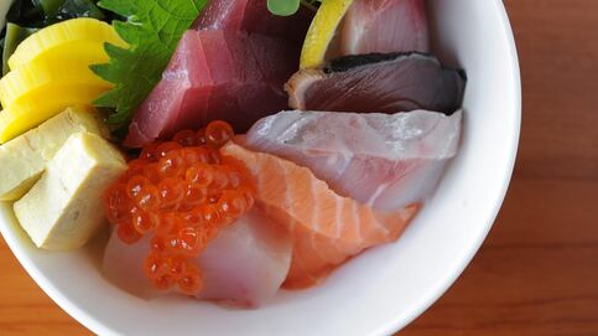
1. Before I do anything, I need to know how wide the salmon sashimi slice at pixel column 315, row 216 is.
I'd say 2.9 cm.
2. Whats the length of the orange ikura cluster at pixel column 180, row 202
close to 4.5 cm
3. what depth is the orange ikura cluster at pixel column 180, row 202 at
Close to 34.0 cm.
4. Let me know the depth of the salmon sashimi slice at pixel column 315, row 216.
About 35.2 cm.
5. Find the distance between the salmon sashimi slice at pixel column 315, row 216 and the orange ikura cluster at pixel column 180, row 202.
Looks like 3.9 cm.
